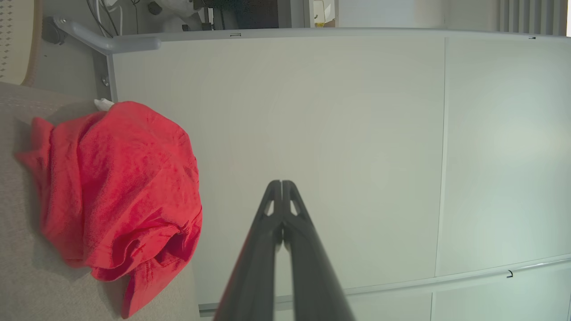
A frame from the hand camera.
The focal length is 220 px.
Query: Of the spot at pixel (124, 119) and the garment at (120, 191), which sits deeper in the scene? Reply in plain English.
Result: Looks like the spot at pixel (124, 119).
Query: Where along the depth axis is the spot at pixel (182, 31), counting from the camera in centimetres? Reply in plain English.
Result: About 69.8 cm.
Query: Looking at this photo, what's the depth of the spot at pixel (214, 184) in centimetres? Reply in plain English.
Result: Roughly 76.0 cm from the viewpoint.
